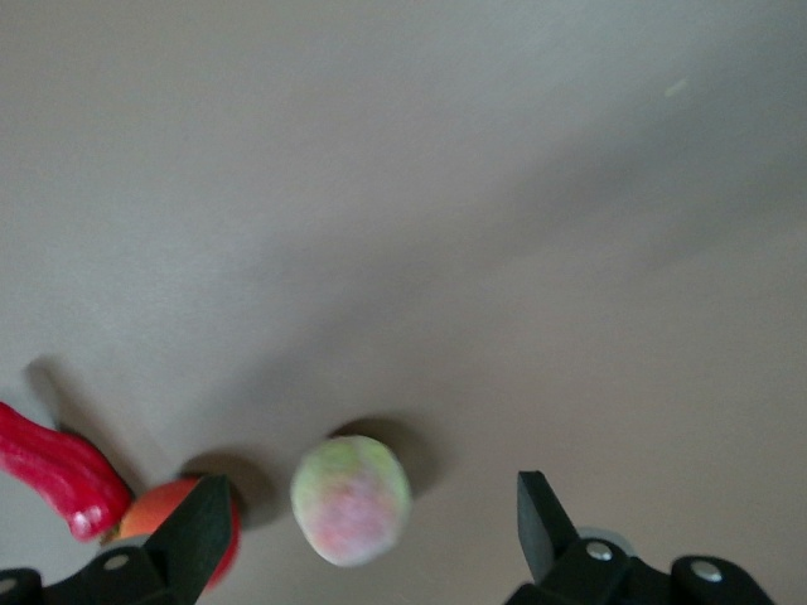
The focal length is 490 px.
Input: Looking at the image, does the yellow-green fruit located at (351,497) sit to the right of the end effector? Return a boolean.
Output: false
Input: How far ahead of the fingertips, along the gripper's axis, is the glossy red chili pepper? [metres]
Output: 0.162 m
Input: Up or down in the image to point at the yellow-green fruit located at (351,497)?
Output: down
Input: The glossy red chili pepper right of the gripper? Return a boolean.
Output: false
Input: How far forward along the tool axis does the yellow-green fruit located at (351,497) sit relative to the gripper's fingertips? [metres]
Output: 0.115 m
